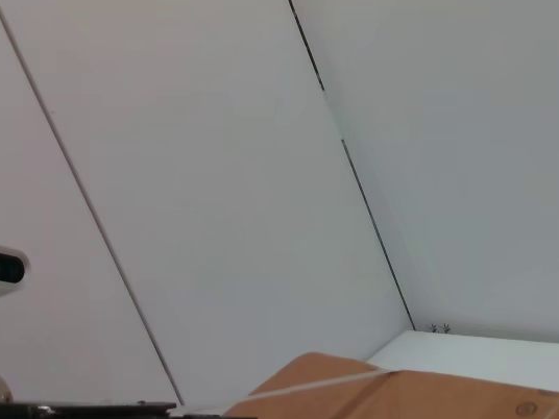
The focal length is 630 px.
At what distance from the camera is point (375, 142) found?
947mm

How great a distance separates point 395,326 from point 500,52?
0.509m

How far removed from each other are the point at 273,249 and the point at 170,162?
0.202 metres

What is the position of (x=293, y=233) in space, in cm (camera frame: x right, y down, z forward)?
(2.1, 3.7, 95.6)

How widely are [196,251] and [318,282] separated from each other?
0.695ft

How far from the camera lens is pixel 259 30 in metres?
0.937

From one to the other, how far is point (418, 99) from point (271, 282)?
0.335m

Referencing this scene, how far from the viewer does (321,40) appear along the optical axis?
3.115 feet

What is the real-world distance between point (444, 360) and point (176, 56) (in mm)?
571

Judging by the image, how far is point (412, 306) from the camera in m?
1.047

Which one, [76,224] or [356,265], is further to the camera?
[356,265]

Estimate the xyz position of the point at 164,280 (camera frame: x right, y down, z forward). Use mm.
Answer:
(-153, 95, 844)

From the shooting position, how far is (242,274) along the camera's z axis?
2.974 feet

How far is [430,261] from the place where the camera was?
0.961 m

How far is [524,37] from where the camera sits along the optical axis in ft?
2.244

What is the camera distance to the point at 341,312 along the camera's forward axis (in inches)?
39.31

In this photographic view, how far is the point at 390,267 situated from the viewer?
3.447 feet

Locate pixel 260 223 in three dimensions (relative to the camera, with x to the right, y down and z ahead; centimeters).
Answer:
(-2.8, 2.1, 92.6)

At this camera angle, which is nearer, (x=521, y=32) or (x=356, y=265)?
(x=521, y=32)

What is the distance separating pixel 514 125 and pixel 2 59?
60.1 centimetres

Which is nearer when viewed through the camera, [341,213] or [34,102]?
[34,102]
